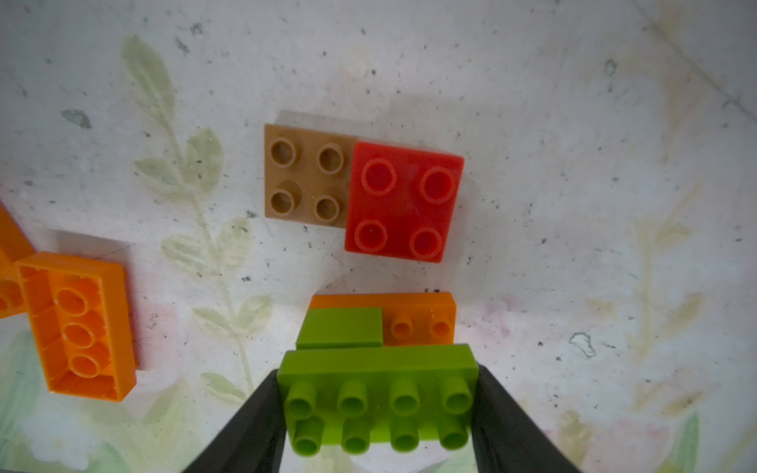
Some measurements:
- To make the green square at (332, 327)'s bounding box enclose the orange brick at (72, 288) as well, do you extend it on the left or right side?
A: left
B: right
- A
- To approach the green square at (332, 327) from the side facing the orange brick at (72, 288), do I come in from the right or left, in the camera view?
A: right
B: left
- B
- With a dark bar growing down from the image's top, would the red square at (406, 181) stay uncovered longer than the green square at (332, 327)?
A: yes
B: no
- B
